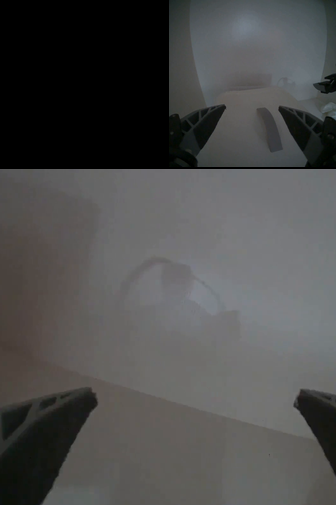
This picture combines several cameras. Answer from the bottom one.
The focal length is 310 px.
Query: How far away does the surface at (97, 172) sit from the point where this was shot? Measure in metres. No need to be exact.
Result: Estimated at 0.32 m.
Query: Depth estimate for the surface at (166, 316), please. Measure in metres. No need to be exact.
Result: Maybe 0.41 m.
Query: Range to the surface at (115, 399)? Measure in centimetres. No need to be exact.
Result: Around 48 cm.
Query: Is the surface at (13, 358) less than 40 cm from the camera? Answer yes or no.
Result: no
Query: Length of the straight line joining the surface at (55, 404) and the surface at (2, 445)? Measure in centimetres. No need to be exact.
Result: About 2 cm.
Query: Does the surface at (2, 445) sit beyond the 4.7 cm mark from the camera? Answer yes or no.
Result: yes
